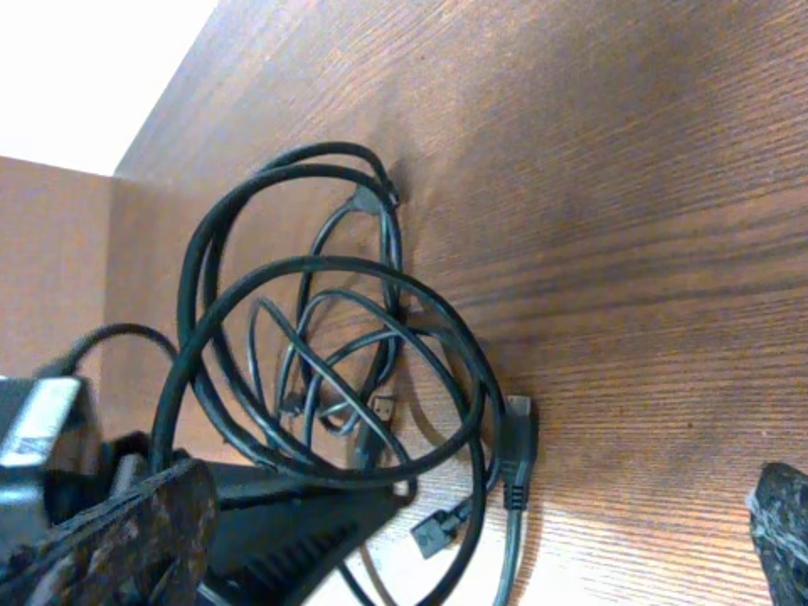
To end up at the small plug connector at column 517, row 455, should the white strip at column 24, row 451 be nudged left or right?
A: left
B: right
B: right
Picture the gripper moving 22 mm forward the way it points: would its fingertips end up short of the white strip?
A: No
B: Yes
B: Yes
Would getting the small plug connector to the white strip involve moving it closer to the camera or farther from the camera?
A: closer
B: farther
A: closer
